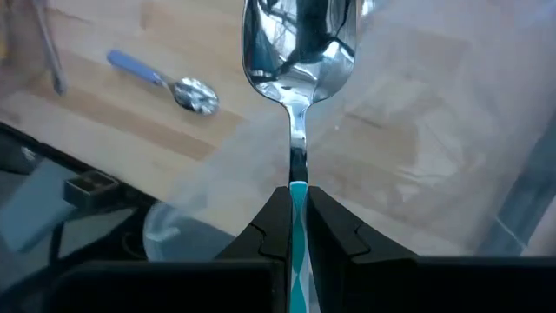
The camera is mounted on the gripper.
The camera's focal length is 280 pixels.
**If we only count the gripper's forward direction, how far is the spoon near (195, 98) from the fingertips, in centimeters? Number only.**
23.6

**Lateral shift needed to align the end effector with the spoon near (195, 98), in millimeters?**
left 105

